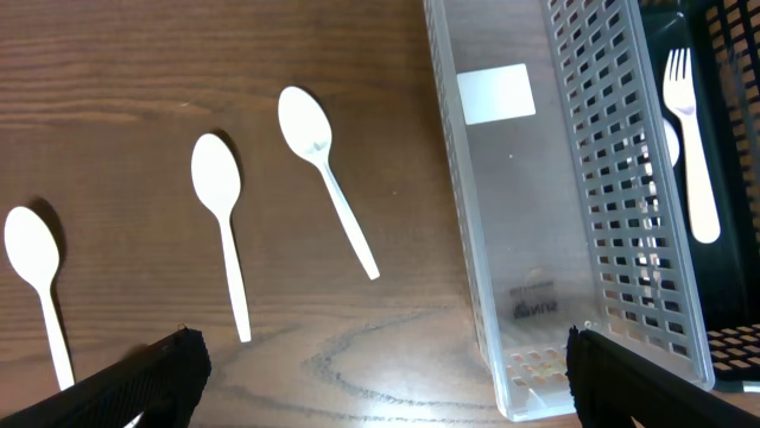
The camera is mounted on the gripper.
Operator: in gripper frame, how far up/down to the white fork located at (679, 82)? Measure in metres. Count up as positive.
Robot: 0.031
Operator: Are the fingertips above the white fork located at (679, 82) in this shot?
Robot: no
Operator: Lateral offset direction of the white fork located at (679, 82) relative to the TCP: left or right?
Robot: right
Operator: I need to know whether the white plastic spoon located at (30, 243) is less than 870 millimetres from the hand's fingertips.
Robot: yes
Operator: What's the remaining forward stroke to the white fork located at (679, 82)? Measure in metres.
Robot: 0.263
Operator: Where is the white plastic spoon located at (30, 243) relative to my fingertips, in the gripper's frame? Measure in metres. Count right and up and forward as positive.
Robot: [-0.283, -0.084, 0.194]
